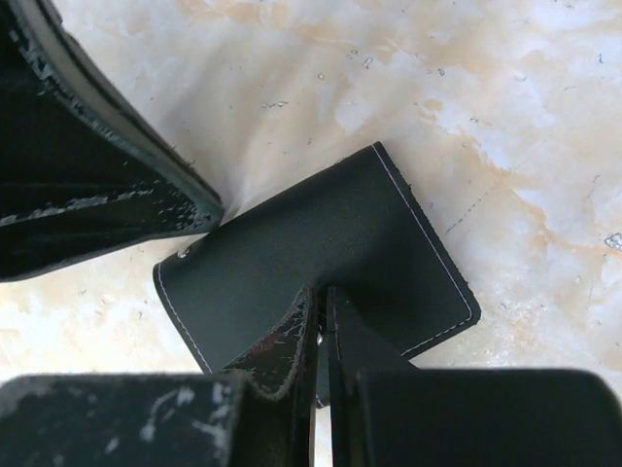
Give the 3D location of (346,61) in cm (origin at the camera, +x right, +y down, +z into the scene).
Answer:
(1.4, -6.7, 16.5)

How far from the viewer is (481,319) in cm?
15.7

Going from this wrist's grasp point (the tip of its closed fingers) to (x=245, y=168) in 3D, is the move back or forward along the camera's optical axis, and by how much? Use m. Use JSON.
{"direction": "forward", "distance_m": 0.029}

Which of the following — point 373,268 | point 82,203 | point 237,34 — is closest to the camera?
point 82,203

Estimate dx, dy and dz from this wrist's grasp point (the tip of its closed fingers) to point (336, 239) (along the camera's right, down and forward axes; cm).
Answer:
(0.4, -1.9, 0.9)

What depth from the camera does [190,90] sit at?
7.15 inches

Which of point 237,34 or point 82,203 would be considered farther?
point 237,34

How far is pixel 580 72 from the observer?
0.473ft

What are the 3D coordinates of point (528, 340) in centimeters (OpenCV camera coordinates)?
(8.2, 4.0, 15.3)

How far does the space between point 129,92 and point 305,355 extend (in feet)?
0.511

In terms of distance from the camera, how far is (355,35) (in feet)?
0.536

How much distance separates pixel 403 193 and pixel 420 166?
1.5 cm

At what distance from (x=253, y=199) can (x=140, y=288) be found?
0.067 meters

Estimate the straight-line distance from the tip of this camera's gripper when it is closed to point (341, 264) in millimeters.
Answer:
14

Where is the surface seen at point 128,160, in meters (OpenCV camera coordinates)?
(-0.056, -0.022, 0.132)

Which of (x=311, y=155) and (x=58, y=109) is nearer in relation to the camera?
(x=58, y=109)

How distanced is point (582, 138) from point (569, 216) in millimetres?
28

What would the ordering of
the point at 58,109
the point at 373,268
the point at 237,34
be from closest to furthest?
the point at 58,109 < the point at 373,268 < the point at 237,34

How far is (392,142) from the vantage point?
0.532ft

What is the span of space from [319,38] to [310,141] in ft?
0.134

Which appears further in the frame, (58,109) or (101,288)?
(101,288)

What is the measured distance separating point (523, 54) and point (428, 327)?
10.5cm

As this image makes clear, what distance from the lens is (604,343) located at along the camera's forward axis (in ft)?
0.480

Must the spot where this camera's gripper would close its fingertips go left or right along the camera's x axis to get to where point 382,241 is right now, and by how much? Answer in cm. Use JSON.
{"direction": "right", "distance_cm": 2.0}

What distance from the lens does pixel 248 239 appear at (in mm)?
167

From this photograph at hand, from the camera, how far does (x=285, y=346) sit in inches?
3.57

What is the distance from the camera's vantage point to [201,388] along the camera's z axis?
3.3cm
